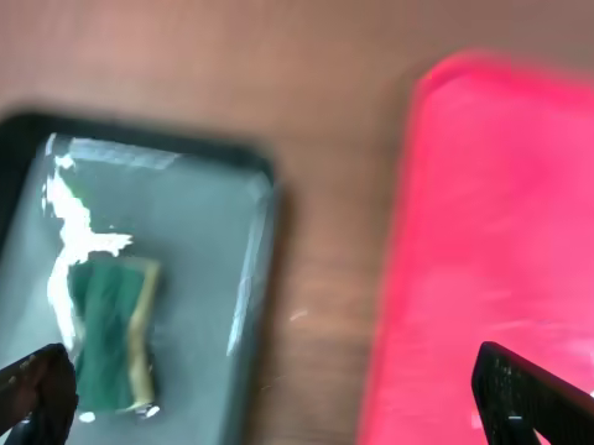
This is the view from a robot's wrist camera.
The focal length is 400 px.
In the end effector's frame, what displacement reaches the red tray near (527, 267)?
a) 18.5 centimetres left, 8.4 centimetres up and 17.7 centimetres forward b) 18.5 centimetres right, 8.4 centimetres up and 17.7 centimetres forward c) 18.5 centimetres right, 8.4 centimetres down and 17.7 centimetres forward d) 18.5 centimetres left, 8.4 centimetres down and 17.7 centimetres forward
c

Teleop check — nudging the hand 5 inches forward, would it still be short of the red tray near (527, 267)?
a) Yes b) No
a

